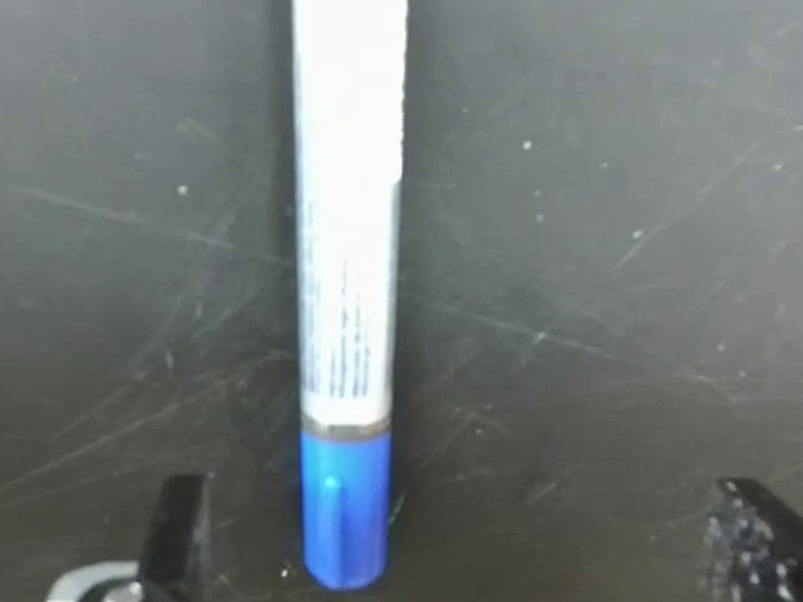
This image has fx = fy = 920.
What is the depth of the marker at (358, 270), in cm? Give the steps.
Real size: about 1.8 cm
Edges: (297, 270), (397, 270)
Apparent size = 397 - 297 = 100 px
Depth = focal length * real size / apparent size = 920 * 1.8 / 100 = 16.6 cm
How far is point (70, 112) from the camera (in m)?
0.167
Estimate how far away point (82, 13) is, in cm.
16.0
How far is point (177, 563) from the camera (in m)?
0.127
